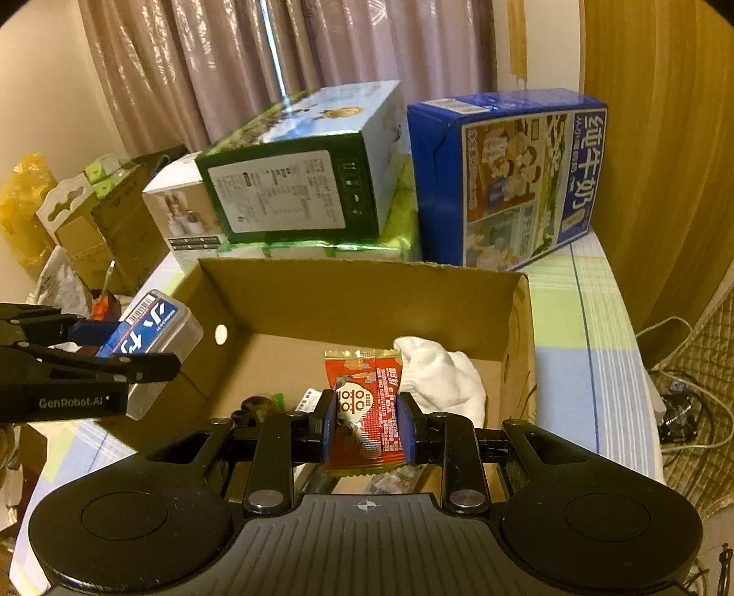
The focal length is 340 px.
the blue milk carton at (509,179) camera distance ... 332 millimeters
lens-to-green carton at (294,184) distance ... 333 millimeters
less depth (the balled-up white sock at (445,376) vs the red crinkly foil snack packet at (367,404)) ... the red crinkly foil snack packet
3D distance between the green carton at (294,184) and the balled-up white sock at (445,376) ... 243 millimeters
